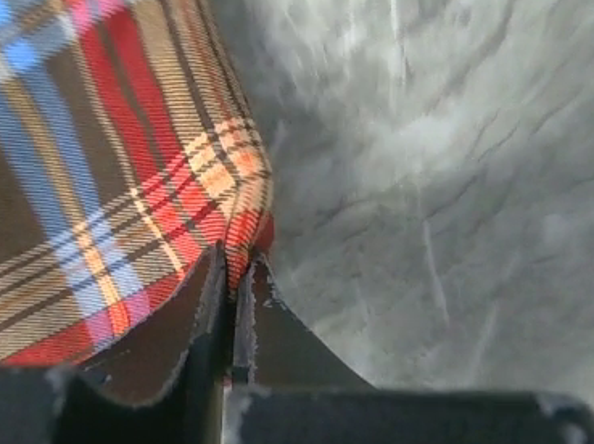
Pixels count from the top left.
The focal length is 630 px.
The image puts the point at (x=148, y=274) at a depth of 6.6 in.
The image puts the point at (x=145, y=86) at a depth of 6.3 in.
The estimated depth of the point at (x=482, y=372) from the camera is 7.5 in.
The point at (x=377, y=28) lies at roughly 6.9 in from the camera.
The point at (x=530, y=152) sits 6.9 in from the camera.
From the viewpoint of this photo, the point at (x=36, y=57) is 6.4 in away.
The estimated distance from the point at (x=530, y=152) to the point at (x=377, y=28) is 2.1 in.
